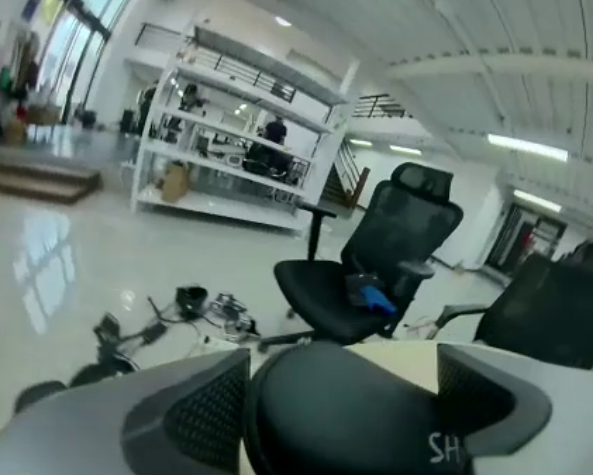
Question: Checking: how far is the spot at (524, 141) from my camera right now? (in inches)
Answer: around 64.9 in

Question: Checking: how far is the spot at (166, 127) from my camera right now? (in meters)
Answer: around 3.466 m

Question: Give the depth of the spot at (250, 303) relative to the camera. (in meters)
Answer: around 1.406 m

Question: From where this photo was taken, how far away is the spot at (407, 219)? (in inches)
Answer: around 37.6 in

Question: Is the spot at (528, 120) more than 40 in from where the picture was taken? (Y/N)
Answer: Y

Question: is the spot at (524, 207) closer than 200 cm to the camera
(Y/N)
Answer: N

